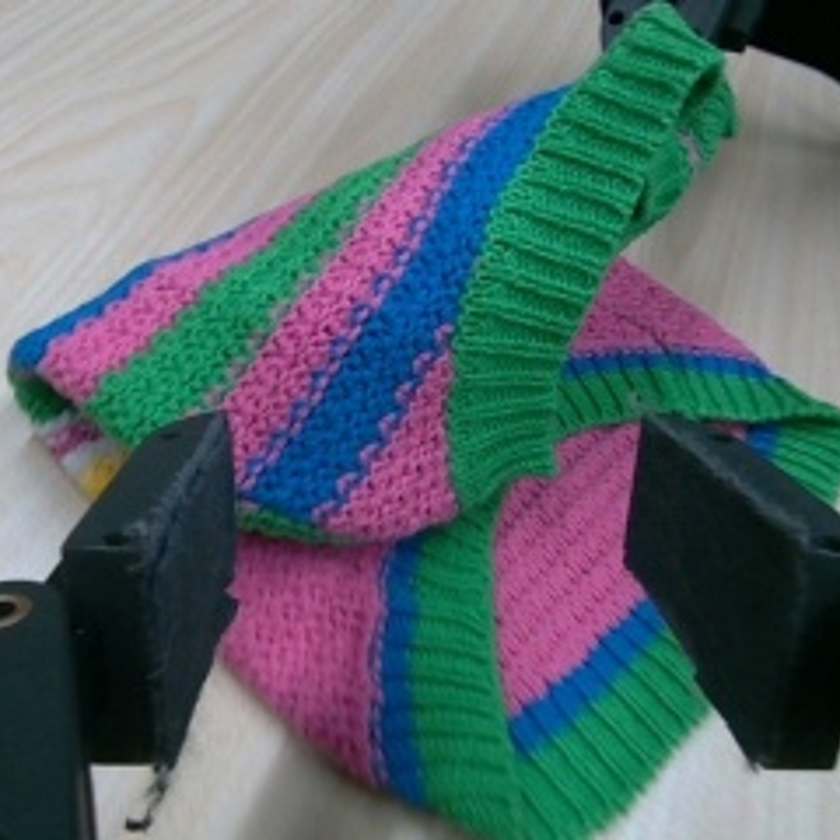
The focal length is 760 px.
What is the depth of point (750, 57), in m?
0.356
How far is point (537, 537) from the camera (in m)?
0.165
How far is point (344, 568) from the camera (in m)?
0.152
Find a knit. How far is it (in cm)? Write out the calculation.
Pixel: (425, 341)
Opposite edges: (344, 178), (648, 778)
Size in the image = √((648 - 344)² + (778 - 178)²) = 673 px
Physical size ≈ 12.8 cm
Depth = focal length × physical size / size in the image = 760 × 12.8 / 673 = 14.5 cm
